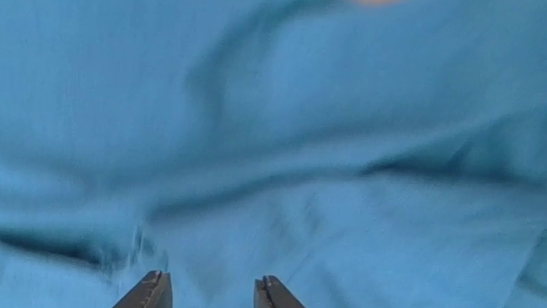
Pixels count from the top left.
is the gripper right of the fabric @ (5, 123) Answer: Yes
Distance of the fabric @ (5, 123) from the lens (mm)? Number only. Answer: 267
